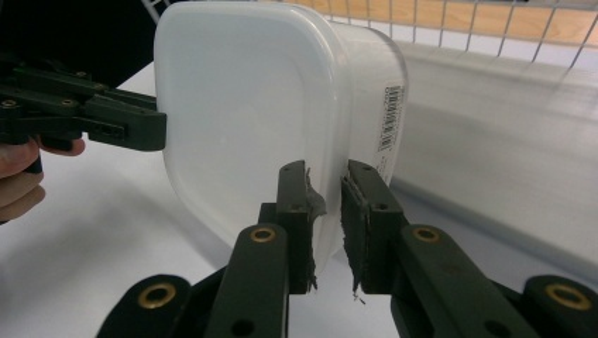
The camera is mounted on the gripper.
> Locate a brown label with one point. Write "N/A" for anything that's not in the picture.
N/A
> Pick the farther one: point x=409, y=165 or point x=126, y=242.
Looks like point x=126, y=242.
> Is point x=471, y=231 further away from the camera than point x=289, y=64?
yes
> Let me know the depth of the container @ x=247, y=106. Write "N/A" for anything that's not in the picture.
Looks like 14.4 cm.
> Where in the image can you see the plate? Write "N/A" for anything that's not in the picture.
N/A
